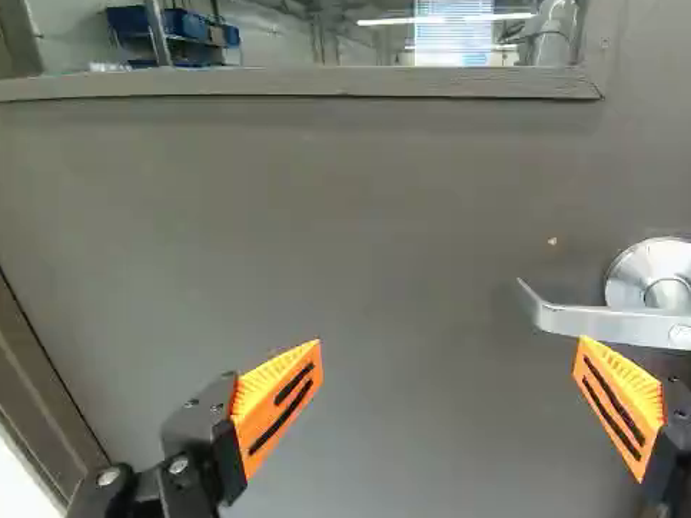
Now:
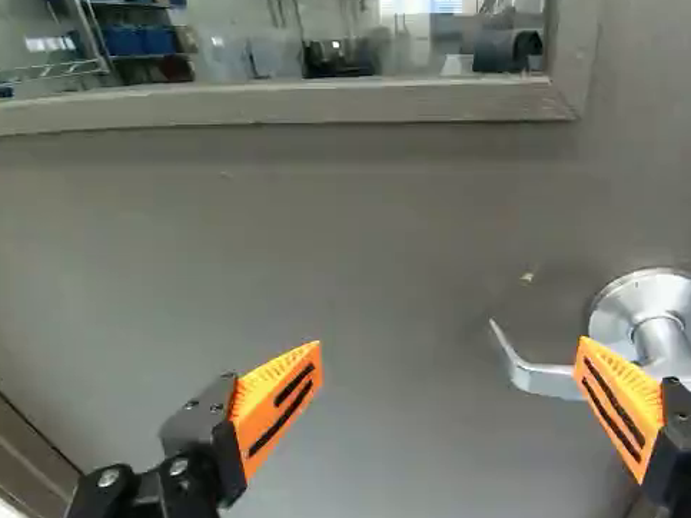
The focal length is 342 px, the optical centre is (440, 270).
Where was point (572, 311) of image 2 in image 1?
[591, 276]
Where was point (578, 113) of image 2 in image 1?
[603, 93]
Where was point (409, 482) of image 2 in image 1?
[419, 466]
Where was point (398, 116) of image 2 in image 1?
[452, 91]
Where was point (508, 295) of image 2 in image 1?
[532, 261]
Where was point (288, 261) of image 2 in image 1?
[339, 218]
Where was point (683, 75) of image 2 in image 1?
[687, 65]
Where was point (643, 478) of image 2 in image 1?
on the gripper
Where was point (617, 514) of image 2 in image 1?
[627, 513]
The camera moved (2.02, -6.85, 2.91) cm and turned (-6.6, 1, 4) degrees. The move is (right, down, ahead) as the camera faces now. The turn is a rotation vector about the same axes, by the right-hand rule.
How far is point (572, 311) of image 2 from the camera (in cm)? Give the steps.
Same point in image 1: (591, 276)
Lens distortion: small
With the camera's turn undone = (591, 276) rotated by (6.6, -1, -4) degrees = (584, 226)
Shift in y = 226 - 311 = -85 px
Pixels from centre = 226 - 270 = -44 px
Depth = (focal length · move down - pixels from centre · move ahead) / shift = (342 · (-6.85) - (-44) · 2.91) / (-85) = (-2342.7 - (-128.04)) / (-85) = -2214.66 / (-85) = 26.1 cm
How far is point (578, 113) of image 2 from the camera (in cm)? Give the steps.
Same point in image 1: (603, 93)
Lens distortion: small
With the camera's turn undone = (603, 93) rotated by (6.6, -1, -4) degrees = (592, 30)
Shift in y = 30 - 113 = -83 px
Pixels from centre = 30 - 270 = -240 px
Depth = (focal length · move down - pixels from centre · move ahead) / shift = (342 · (-6.85) - (-240) · 2.91) / (-83) = (-2342.7 - (-698.4)) / (-83) = -1644.3 / (-83) = 19.8 cm
